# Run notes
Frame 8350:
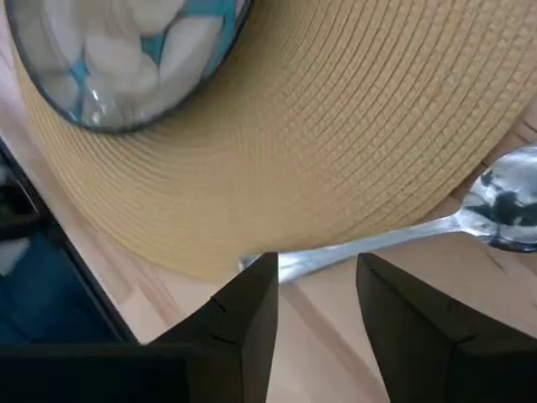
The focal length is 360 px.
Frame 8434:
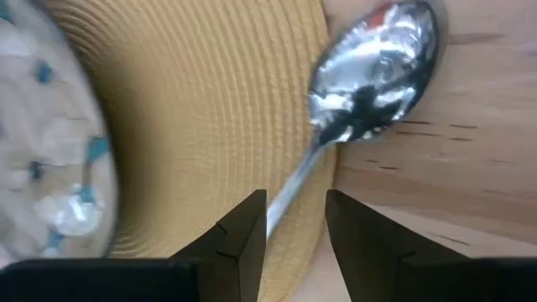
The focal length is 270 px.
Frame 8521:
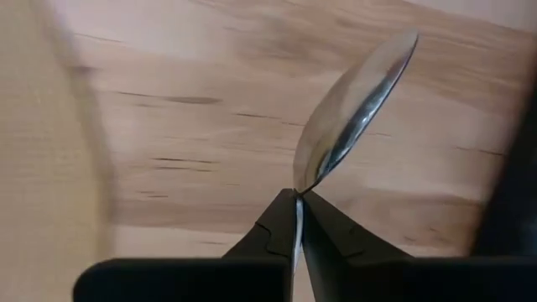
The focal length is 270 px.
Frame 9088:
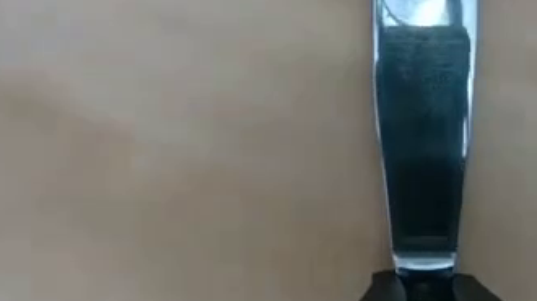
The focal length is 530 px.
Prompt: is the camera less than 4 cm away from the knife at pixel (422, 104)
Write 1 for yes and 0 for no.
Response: 0

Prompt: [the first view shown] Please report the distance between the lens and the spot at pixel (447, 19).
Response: 14.2 cm

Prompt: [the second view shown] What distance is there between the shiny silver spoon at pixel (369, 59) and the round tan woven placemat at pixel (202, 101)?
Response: 8.6 cm

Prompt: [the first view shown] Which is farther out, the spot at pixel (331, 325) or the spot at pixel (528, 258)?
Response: The spot at pixel (331, 325)

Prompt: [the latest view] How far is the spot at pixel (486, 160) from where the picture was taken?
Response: 9.2 cm

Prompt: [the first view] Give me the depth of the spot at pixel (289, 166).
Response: 18.8 cm

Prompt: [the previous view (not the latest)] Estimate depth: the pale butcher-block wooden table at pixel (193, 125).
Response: 13.5 cm

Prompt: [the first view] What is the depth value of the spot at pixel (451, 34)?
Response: 14.1 cm

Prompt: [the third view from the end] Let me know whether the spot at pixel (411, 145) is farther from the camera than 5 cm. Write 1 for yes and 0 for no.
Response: 1

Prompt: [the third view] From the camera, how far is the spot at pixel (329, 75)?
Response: 13.9 cm

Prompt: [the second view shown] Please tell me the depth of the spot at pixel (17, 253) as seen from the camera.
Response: 21.7 cm

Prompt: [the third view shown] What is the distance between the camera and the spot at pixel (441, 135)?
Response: 15.7 cm

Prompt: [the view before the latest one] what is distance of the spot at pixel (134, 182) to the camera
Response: 13.9 cm

